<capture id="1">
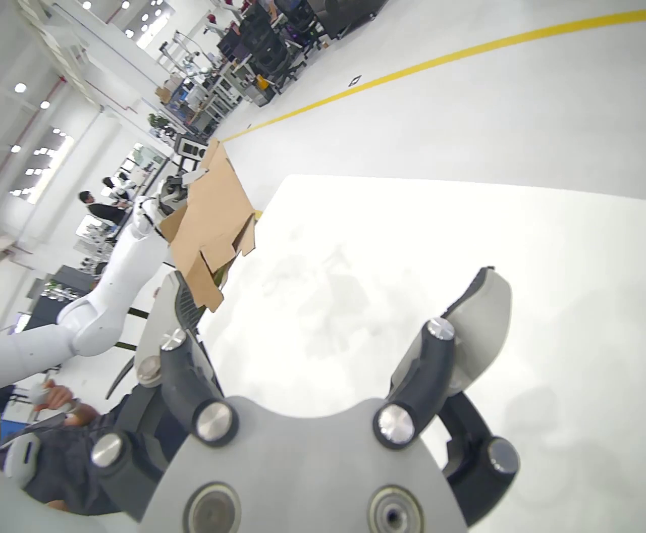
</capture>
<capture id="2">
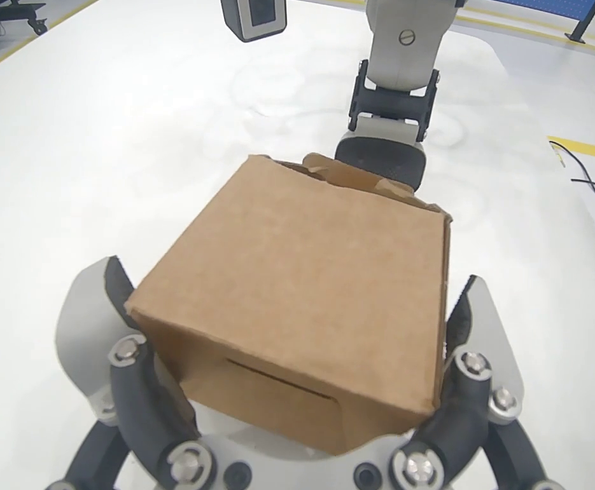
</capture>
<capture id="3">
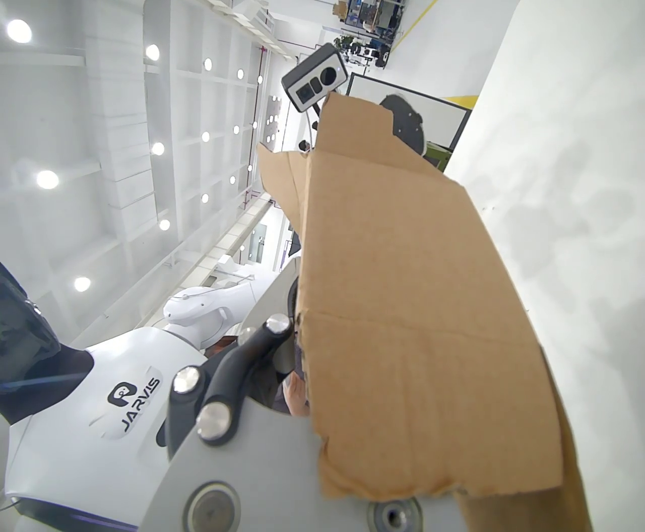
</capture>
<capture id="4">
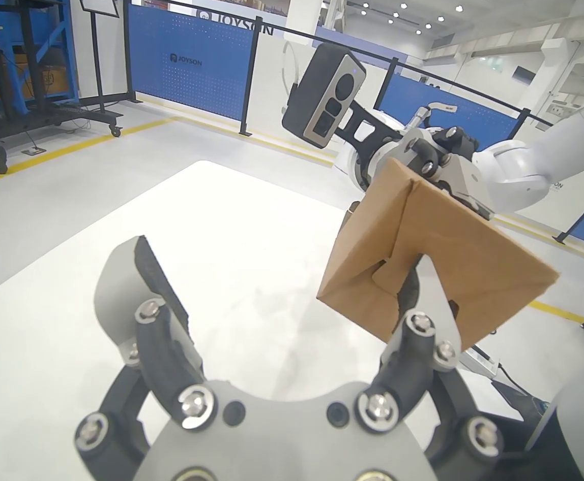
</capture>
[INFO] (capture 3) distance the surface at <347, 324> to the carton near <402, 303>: 0.02 m
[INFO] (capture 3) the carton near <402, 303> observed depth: 0.07 m
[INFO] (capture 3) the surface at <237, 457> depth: 0.05 m
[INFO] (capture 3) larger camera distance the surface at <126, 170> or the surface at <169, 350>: the surface at <126, 170>
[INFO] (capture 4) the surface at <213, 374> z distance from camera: 0.28 m
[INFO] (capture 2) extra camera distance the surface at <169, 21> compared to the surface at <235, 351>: 0.33 m
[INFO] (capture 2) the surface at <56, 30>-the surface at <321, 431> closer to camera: the surface at <321, 431>
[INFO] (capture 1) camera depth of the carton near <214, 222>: 0.29 m
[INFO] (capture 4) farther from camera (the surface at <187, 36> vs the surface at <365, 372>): the surface at <187, 36>
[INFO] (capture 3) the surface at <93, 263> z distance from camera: 3.77 m
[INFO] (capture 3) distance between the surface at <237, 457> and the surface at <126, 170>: 5.30 m
